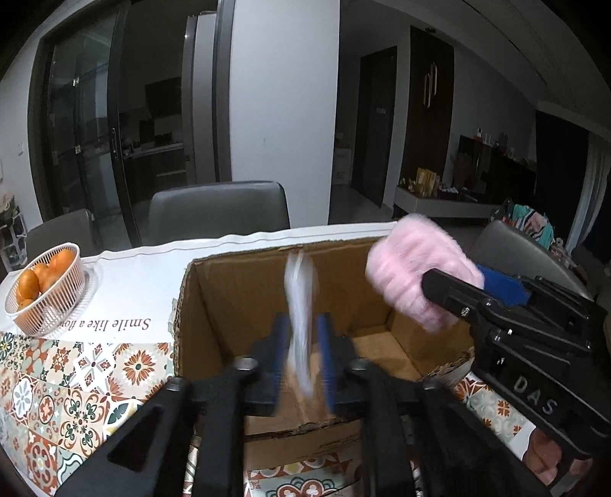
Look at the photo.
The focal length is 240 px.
What's the 3D distance the surface at x=366, y=371 to the surface at x=450, y=231? [meters]
Answer:
2.76 m
distance camera the surface at x=144, y=214
[meters]
Answer:
2.32 m
Tell me the distance between the surface at x=188, y=113 and the surface at x=476, y=119. [meters]
Answer:
3.16 m
How much distance separates the camera from the surface at x=188, y=113? [meters]
Answer:
1.12 m
Tell me how far into the scene the surface at x=476, y=119 sits, measured from the camera. [meters]
Answer:
1.96 m
Looking at this photo, what's the depth of the surface at x=162, y=194? [meters]
Answer:
0.51 m
need distance the surface at x=144, y=214 to the surface at x=162, y=194
[meters]
Answer:
2.41 m
Tell me the distance from the viewpoint to the surface at x=366, y=371. [meters]
Answer:
0.08 m
